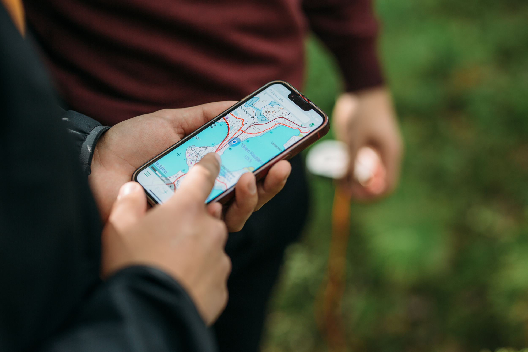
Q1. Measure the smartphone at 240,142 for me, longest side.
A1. ~15.0 cm

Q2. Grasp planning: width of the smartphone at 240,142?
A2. ~5.9 cm

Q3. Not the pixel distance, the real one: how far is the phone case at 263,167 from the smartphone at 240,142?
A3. ~3.0 cm

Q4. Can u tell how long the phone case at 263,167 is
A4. ~15.9 cm

